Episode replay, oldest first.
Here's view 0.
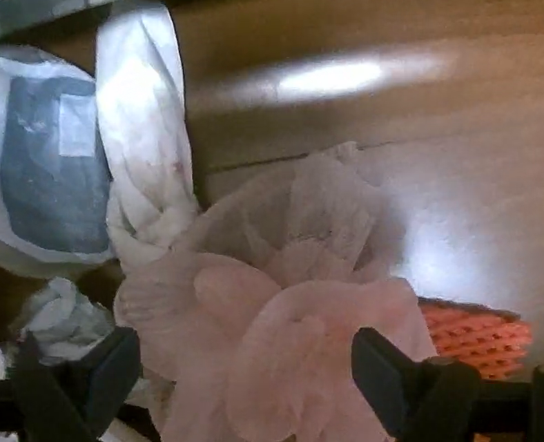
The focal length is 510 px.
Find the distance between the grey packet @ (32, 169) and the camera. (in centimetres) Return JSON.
{"answer_cm": 24}
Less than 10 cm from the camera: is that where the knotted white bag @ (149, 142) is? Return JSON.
{"answer": false}
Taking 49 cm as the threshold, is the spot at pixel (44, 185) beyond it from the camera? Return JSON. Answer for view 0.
{"answer": false}
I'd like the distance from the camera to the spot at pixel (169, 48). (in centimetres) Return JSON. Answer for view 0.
{"answer_cm": 25}
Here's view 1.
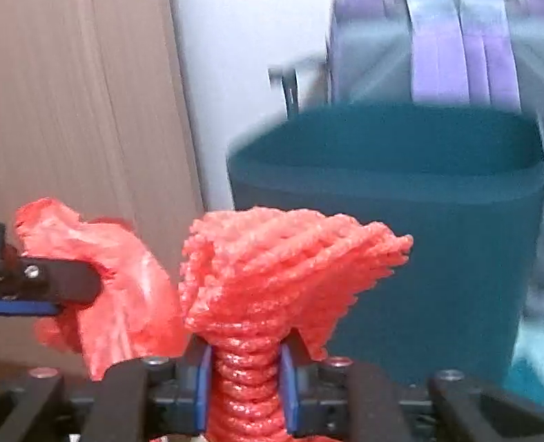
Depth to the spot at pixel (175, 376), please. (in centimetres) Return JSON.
{"answer_cm": 10}
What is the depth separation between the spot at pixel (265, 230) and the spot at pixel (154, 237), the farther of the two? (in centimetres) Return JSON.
{"answer_cm": 82}
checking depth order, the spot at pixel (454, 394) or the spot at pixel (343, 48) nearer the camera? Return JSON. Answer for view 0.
{"answer": "spot at pixel (454, 394)"}
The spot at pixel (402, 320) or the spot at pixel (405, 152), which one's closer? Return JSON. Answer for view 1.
{"answer": "spot at pixel (402, 320)"}
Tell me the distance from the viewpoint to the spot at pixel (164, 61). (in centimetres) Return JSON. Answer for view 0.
{"answer_cm": 24}
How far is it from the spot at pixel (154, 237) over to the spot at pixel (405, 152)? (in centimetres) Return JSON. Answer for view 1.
{"answer_cm": 57}
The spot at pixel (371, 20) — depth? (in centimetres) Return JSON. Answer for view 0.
{"answer_cm": 25}
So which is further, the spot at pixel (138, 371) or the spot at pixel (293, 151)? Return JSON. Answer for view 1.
{"answer": "spot at pixel (293, 151)"}
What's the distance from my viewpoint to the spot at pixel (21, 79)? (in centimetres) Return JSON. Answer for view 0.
{"answer_cm": 24}
